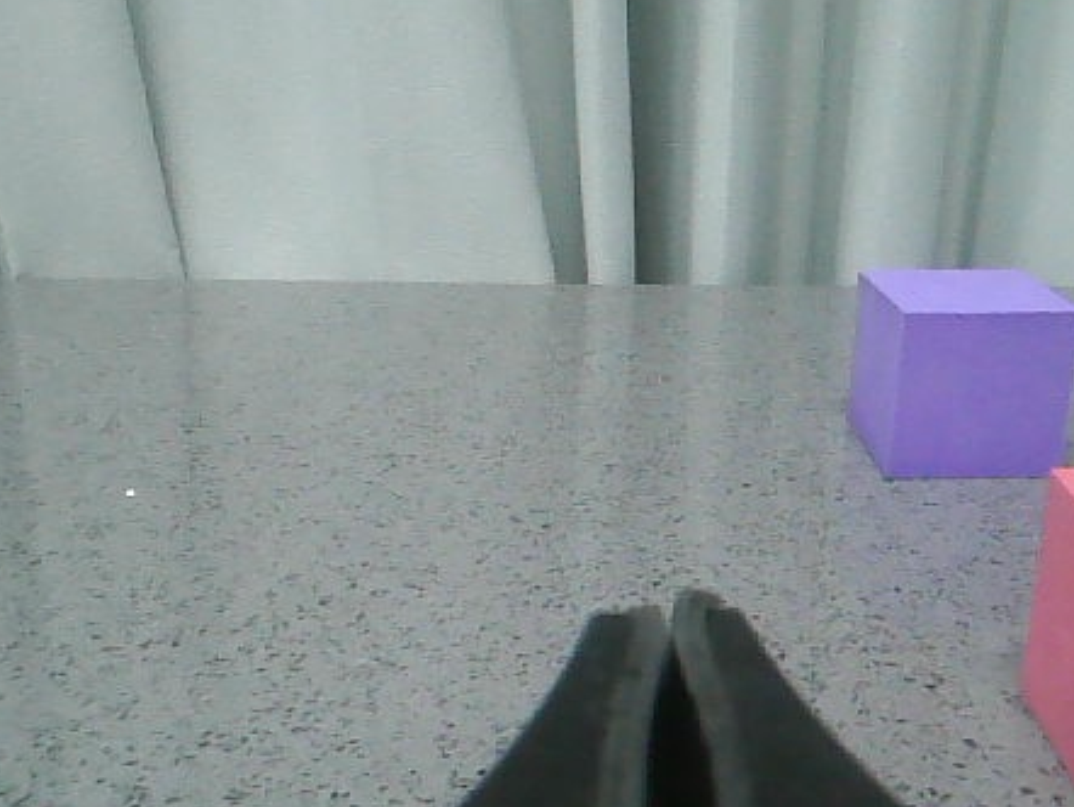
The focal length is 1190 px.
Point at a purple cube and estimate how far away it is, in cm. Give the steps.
Location: (965, 351)
Opposite edges: (854, 374), (1072, 374)
Apparent span = 1072 − 854 = 218 px
Physical span ≈ 7.9 cm
Depth = focal length × physical span / apparent span = 1190 × 7.9 / 218 = 43.1 cm
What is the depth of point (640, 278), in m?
0.69
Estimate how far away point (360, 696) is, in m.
0.28
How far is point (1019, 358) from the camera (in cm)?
39.5
